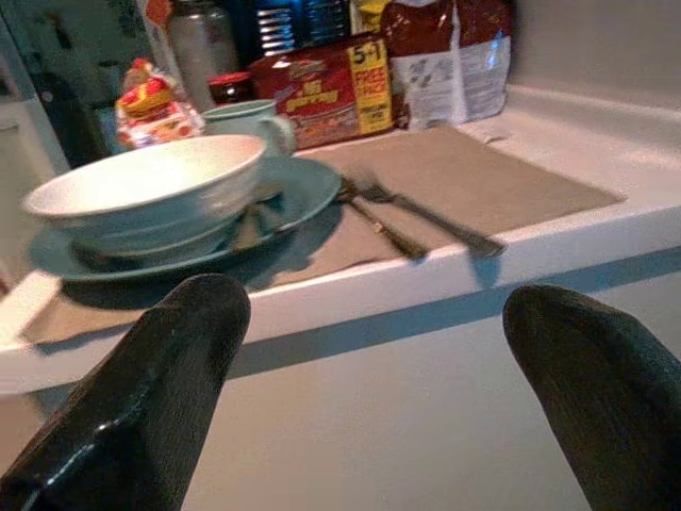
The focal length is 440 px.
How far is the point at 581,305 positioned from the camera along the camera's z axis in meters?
0.08

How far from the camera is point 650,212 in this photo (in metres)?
0.29

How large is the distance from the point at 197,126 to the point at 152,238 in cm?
35.1

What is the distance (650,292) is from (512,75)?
0.37 m

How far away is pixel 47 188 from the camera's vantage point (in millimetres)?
300

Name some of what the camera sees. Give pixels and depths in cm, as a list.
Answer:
- pale mug [250, 124]: 44.1 cm
- tan placemat [478, 176]: 39.3 cm
- white bowl [149, 187]: 34.9 cm
- teal plate [298, 192]: 37.5 cm

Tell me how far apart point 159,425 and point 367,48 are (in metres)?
0.57

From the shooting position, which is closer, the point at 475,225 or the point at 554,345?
the point at 554,345

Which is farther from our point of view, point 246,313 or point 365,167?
point 365,167

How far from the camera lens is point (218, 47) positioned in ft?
2.02

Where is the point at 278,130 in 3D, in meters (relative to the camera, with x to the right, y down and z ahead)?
(-0.068, -0.129, 0.448)

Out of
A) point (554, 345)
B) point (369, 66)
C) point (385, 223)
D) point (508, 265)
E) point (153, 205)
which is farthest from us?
point (369, 66)

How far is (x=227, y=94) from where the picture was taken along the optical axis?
58.8 centimetres

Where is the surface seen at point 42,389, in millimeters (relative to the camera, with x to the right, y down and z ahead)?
(-196, 87, 279)

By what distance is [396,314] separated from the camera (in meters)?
0.31

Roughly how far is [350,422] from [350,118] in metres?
0.39

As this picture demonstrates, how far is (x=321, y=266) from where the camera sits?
28.3cm

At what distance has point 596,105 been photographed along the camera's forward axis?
45.0 centimetres
